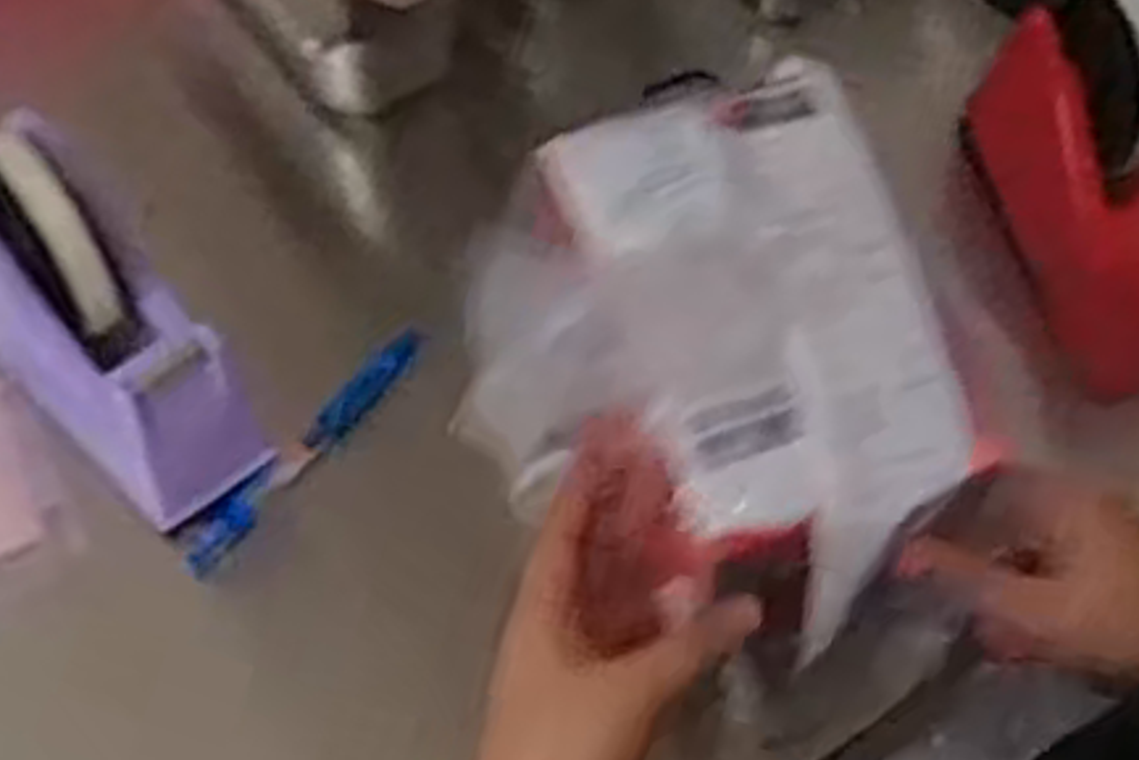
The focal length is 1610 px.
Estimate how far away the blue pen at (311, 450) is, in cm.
66.5
